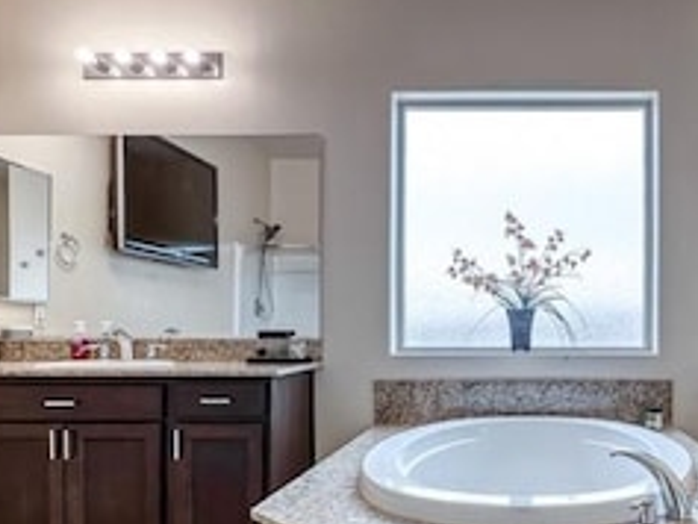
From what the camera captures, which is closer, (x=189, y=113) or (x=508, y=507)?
(x=508, y=507)

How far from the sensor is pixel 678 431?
319cm

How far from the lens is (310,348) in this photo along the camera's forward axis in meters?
3.66

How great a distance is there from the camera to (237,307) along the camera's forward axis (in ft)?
12.4

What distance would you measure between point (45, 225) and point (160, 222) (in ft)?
1.69

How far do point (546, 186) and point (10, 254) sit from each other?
239 cm

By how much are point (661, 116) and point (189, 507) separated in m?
2.49

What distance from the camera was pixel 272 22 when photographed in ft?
12.5

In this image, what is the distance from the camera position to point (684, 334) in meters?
3.31

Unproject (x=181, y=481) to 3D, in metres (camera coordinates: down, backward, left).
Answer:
(0.83, -3.19, 0.59)

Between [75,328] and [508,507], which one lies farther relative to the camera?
[75,328]

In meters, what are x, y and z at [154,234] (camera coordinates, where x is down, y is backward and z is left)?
(-0.11, -3.90, 0.81)

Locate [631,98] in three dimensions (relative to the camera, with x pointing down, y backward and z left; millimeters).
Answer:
(-723, -3490, -1259)

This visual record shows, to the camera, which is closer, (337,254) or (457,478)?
(457,478)

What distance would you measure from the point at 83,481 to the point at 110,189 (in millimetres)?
1318

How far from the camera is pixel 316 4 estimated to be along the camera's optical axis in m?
3.76

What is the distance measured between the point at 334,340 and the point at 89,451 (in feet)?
3.38

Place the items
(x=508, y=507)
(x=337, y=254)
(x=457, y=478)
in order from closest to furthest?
(x=508, y=507) → (x=457, y=478) → (x=337, y=254)

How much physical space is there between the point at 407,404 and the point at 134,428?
107 cm

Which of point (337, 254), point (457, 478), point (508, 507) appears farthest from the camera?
point (337, 254)

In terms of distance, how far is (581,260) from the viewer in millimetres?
3556

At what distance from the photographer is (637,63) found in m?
3.44

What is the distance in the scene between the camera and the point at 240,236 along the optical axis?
379cm
